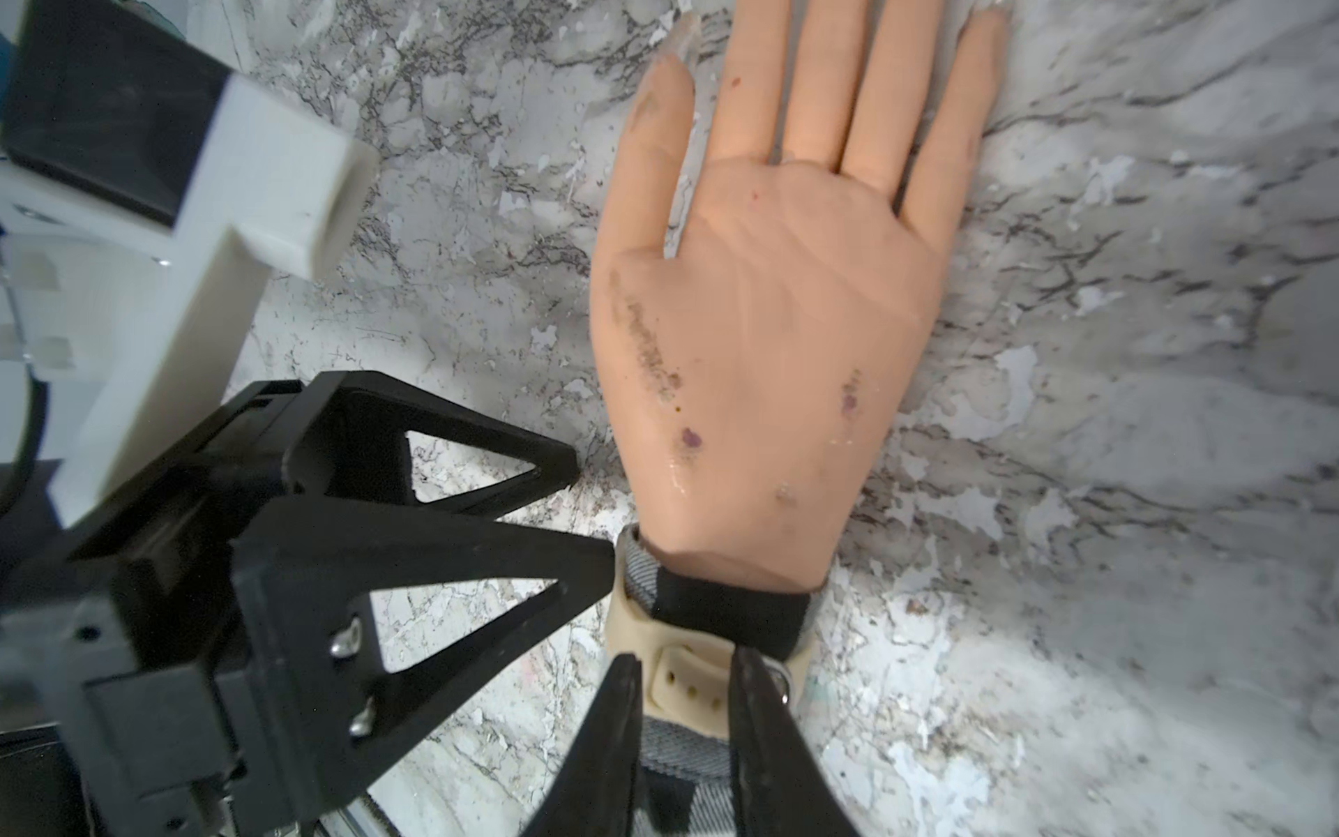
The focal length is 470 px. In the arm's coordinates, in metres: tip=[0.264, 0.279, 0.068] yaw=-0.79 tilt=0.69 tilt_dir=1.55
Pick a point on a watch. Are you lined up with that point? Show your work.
Watch: pixel (688, 685)
Spot straight below the gripper: (697, 661)
Gap right in the image ≈ -0.002 m
Gap up in the image ≈ -0.005 m
Image right, in the arm's axes = (cos(yaw), sin(yaw)) = (cos(-0.79), sin(-0.79)) = (0.704, -0.710)
Image up, in the arm's axes = (-sin(yaw), cos(yaw)) = (0.710, 0.704)
Move = gap right × image right + gap up × image up = -0.002 × (0.704, -0.710) + (-0.005) × (0.710, 0.704) = (-0.005, -0.002) m
New position = tip + move = (0.264, 0.279) + (-0.005, -0.002) = (0.259, 0.277) m
Distance to move = √((-0.005)² + (-0.002)²) = 0.005 m
Lined up (within 0.02 m)? 0.005 < 0.02, so yes
